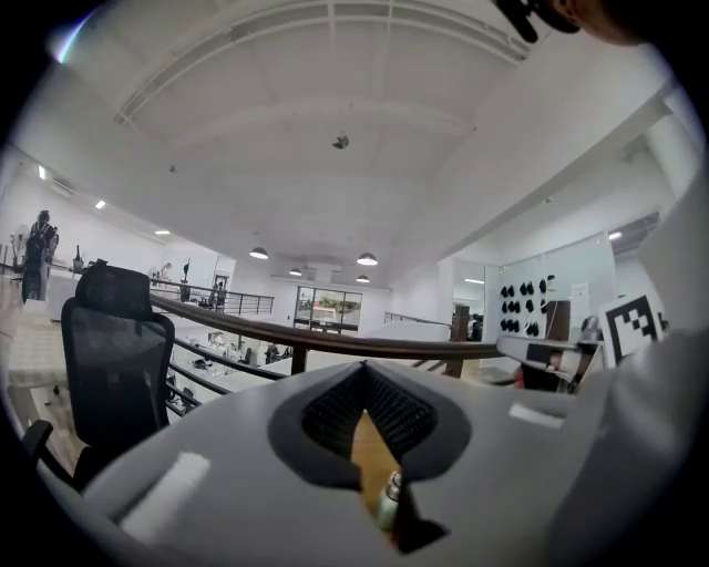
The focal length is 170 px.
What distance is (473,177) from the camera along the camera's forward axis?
169.0cm

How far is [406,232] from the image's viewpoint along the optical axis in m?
4.185

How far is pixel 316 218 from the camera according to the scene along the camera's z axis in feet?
12.770

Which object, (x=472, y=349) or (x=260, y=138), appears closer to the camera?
(x=472, y=349)

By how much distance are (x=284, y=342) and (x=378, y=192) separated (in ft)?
10.552

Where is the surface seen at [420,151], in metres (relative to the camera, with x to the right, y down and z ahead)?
(0.982, -2.019, 2.071)

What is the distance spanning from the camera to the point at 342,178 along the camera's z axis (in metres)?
2.744

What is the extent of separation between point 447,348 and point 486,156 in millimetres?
2211

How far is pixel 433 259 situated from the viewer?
3071 mm

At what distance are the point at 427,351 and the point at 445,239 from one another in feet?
7.893

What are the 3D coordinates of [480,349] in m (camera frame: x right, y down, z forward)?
(0.585, 0.317, 0.651)

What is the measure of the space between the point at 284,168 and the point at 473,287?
183.55 inches

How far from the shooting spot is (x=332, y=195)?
3161 millimetres

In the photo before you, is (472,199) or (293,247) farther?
(293,247)

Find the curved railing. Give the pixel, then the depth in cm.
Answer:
(331,337), 66.6 cm

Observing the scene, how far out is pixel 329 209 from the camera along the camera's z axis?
3.580 m

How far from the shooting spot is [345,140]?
58.57 inches

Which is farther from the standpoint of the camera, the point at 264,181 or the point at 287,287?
the point at 287,287
